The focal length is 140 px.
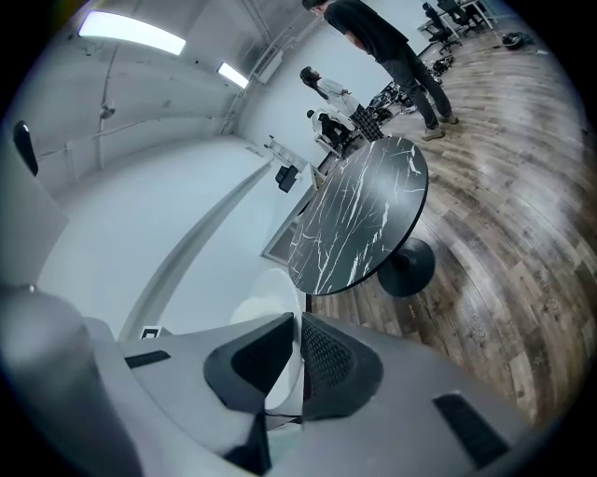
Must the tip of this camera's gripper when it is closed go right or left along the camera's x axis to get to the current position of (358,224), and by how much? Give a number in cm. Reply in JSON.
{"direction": "right", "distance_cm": 19.4}

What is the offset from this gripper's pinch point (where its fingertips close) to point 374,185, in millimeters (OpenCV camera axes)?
(265, -241, 327)

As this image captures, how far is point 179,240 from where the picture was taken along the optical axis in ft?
3.418

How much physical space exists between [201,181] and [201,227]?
2.692 feet

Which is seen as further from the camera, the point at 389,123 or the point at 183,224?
the point at 389,123

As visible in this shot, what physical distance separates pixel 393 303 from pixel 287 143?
465.2 cm

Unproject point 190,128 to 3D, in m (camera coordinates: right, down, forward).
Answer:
(-2.254, -2.347, 2.030)

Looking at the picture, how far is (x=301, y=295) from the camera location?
5.302ft

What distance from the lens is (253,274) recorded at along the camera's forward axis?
141.0 cm

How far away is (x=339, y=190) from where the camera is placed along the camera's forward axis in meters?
0.665

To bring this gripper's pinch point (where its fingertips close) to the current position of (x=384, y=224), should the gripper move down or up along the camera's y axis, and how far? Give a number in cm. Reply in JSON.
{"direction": "up", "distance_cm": 9.6}

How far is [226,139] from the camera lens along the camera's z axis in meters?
3.108

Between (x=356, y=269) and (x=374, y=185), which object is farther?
(x=374, y=185)

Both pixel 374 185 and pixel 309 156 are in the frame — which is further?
pixel 309 156

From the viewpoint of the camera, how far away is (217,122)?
2.654m

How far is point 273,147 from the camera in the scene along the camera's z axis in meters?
3.943

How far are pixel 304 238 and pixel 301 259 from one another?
0.463ft

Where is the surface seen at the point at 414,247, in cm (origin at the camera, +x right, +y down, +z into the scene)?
(79.6, 4.6, 81.6)

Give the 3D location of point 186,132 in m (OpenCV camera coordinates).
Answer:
(-2.316, -2.216, 1.999)

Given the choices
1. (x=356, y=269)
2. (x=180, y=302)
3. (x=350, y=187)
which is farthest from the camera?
(x=180, y=302)

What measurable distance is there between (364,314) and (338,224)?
826 mm

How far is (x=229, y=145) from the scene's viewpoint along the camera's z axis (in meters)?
2.943

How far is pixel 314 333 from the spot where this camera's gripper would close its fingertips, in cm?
3.1

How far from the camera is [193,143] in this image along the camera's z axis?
7.024ft

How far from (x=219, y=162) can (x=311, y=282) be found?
2.787 m

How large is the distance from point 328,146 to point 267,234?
9.596ft

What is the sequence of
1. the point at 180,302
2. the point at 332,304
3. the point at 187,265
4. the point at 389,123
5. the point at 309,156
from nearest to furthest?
the point at 180,302 < the point at 187,265 < the point at 332,304 < the point at 389,123 < the point at 309,156
